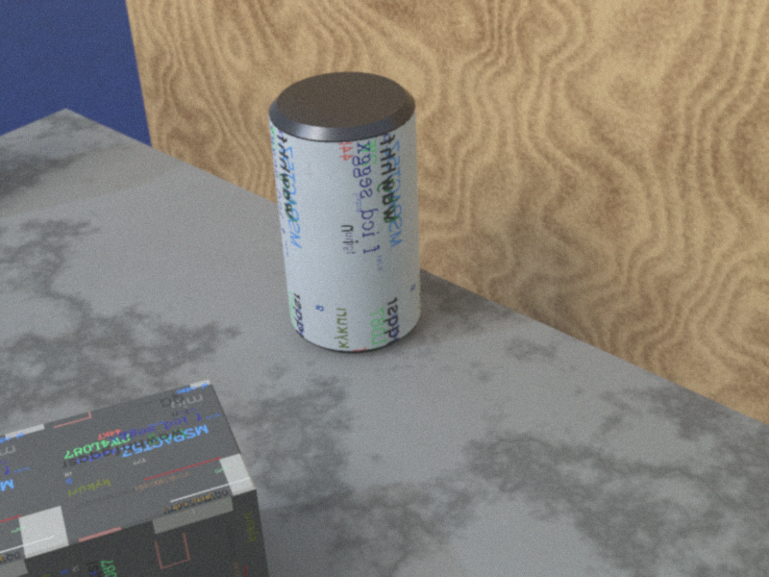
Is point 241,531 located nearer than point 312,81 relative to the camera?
Yes

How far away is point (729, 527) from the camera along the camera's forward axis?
0.441 meters

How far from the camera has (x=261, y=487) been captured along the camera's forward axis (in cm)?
46.9

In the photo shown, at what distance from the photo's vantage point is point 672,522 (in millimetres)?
444

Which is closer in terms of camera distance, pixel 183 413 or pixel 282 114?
pixel 183 413

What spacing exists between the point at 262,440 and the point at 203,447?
111mm

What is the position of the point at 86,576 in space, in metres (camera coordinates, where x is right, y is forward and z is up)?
(-0.096, 0.360, -0.093)

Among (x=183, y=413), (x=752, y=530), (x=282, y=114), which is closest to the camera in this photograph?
(x=183, y=413)

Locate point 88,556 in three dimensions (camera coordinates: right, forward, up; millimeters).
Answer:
(-95, 355, -86)

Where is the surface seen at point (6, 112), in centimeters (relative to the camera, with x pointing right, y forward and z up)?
(-95.5, 279.9, 44.5)

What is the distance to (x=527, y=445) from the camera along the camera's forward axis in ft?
1.586

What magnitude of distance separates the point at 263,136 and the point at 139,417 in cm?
39.8

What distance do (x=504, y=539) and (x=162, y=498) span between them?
145mm

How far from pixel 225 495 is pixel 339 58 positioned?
377mm

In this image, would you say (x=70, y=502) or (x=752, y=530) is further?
(x=752, y=530)

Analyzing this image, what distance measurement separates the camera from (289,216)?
1.663ft

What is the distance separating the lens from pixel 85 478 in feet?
1.224

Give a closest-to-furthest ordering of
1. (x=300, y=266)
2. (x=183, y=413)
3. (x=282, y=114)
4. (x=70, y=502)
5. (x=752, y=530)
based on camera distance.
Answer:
(x=70, y=502)
(x=183, y=413)
(x=752, y=530)
(x=282, y=114)
(x=300, y=266)

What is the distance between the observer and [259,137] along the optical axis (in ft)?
2.527

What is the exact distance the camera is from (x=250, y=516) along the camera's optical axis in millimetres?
373

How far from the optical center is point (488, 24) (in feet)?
1.925

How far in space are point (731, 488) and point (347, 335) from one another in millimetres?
186

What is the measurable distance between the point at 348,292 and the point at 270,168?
28.3 cm
